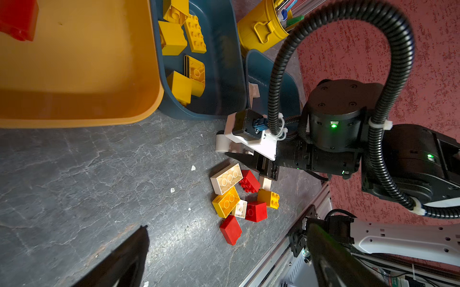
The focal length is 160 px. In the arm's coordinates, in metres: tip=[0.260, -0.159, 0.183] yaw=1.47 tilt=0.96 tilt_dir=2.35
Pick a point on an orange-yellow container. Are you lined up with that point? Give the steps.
Orange-yellow container: at (80, 77)
Where the gripper would land if lowered vertically: (139, 204)
Gap right in the picture: about -0.081 m
Gap up in the picture: about 0.143 m
Picture right, in the arm's axes = (cos(yaw), sin(yaw)) = (cos(1.47), sin(1.47)) = (0.101, 0.995)
Picture up, in the arm's axes = (-sin(yaw), cos(yaw)) = (-0.995, 0.101)
Move = gap right * picture right + gap up * picture up = -0.081 * (0.101, 0.995) + 0.143 * (-0.995, 0.101) = (-0.150, -0.066) m
Goal = tip + move = (0.260, -0.159) + (-0.150, -0.066) = (0.110, -0.225) m
Distance to move = sqrt((-0.150)^2 + (-0.066)^2) = 0.164 m
Lined up (within 0.02 m)? 0.164 >= 0.02, so no
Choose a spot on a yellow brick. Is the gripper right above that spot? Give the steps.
Yellow brick: at (224, 202)
Where the gripper would land if lowered vertically: (139, 204)
Gap right in the picture: about 0.137 m
Gap up in the picture: about -0.008 m
Picture right, in the arm's axes = (cos(yaw), sin(yaw)) = (cos(1.47), sin(1.47)) = (0.101, 0.995)
Picture up, in the arm's axes = (-sin(yaw), cos(yaw)) = (-0.995, 0.101)
Move = gap right * picture right + gap up * picture up = 0.137 * (0.101, 0.995) + (-0.008) * (-0.995, 0.101) = (0.022, 0.136) m
Goal = tip + move = (0.260, -0.159) + (0.022, 0.136) = (0.282, -0.023) m
Distance to move = sqrt(0.022^2 + 0.136^2) = 0.138 m
Lined up (within 0.02 m)? 0.138 >= 0.02, so no
